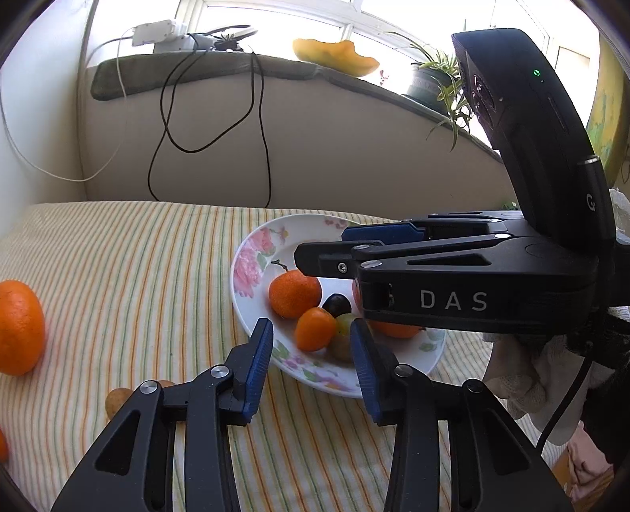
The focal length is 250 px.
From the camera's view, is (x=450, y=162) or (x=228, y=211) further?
(x=450, y=162)

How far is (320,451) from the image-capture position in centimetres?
11.0

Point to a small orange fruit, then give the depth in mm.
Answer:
[314, 329], 141 mm

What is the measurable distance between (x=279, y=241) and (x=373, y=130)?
1.157ft

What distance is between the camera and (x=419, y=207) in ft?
1.94

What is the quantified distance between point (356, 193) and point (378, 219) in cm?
20.8

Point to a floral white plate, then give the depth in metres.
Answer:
(252, 244), 0.189 metres

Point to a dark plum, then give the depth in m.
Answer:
[336, 305], 0.173 m

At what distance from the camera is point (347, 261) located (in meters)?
0.12

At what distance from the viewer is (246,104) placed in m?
0.34

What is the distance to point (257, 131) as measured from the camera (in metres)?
0.39

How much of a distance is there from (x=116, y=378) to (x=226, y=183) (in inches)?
15.77

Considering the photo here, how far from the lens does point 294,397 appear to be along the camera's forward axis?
0.14 metres

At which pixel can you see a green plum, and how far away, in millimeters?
(343,323), 152 millimeters

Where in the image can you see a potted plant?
(431,80)

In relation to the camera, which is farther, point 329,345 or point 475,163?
point 475,163

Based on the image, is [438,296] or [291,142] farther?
[291,142]

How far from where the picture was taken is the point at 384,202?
556 mm

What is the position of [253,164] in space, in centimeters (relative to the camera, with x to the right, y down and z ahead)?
(-11.4, -17.2, 42.7)

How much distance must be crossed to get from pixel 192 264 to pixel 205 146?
0.918 ft

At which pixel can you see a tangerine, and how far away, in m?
[294,294], 0.157 m

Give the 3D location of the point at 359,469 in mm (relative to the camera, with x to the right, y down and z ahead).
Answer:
(27, 128, 104)

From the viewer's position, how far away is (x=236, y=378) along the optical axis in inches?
2.94
